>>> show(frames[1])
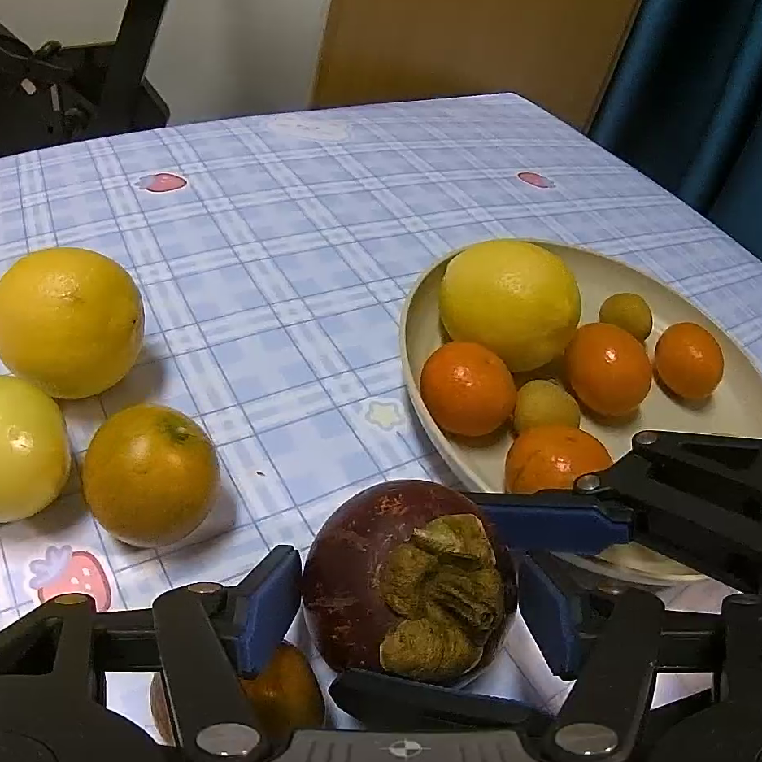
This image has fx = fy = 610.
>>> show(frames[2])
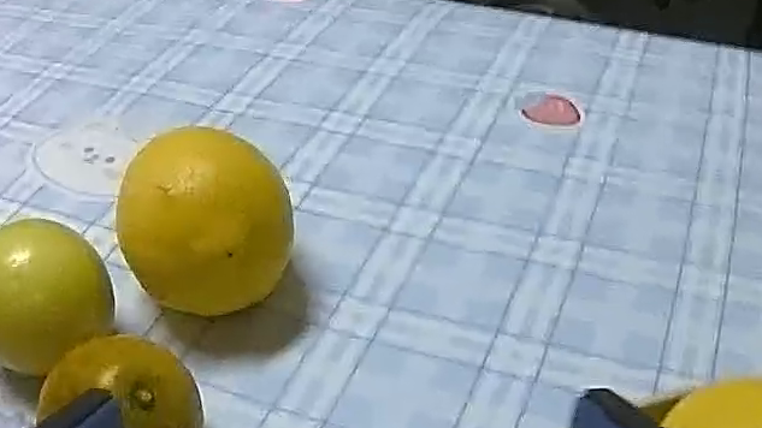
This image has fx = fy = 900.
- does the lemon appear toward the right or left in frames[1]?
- left
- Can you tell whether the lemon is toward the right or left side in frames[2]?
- left
